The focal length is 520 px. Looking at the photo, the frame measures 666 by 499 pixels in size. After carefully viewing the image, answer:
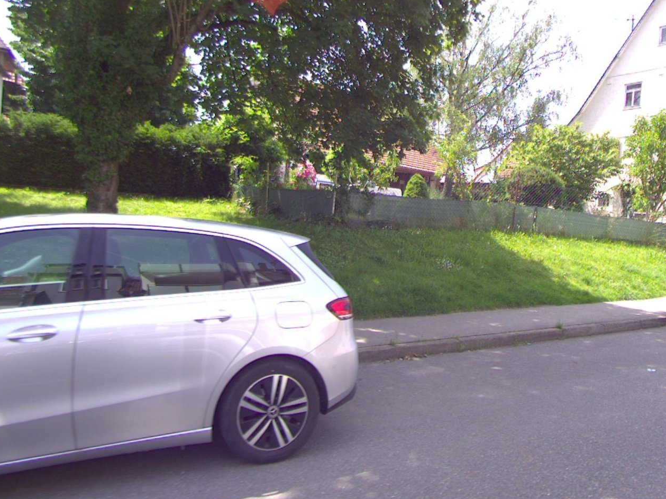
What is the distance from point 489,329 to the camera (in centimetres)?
715

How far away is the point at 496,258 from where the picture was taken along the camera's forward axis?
35.8 ft

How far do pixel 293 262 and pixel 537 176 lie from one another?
14573 mm

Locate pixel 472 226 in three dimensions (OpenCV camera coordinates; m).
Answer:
(3.45, -0.55, 12.61)

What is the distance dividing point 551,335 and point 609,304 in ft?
9.23

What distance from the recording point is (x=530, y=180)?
16.2m

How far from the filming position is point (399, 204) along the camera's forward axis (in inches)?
482

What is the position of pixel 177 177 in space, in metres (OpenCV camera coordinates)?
(-4.96, -2.22, 17.06)

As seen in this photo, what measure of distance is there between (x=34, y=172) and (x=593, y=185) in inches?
767

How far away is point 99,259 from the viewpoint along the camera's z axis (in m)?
3.19

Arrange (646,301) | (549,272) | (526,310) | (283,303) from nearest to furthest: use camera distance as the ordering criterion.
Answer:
(283,303)
(526,310)
(646,301)
(549,272)

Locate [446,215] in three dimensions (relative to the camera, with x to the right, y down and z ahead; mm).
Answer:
(2811, -808, 12695)

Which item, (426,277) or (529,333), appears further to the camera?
(426,277)

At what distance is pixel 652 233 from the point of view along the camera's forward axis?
49.2 ft

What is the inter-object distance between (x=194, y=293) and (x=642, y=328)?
7666 mm

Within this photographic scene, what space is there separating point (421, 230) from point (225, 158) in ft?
29.1

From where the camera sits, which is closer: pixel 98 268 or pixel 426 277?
pixel 98 268

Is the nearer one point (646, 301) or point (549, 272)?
point (646, 301)

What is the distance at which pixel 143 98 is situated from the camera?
34.1 feet

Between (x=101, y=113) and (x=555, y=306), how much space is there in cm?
910

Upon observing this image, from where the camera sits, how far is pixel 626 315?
8.45 m

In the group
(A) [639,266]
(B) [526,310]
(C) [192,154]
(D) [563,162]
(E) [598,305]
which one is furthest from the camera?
(D) [563,162]

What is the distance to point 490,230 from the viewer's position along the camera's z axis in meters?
12.5
